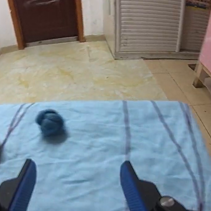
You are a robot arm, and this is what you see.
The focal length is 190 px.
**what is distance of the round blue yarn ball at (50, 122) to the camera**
23.7 centimetres, roughly.

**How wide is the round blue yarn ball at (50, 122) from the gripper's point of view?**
The round blue yarn ball at (50, 122): about 3.1 centimetres.

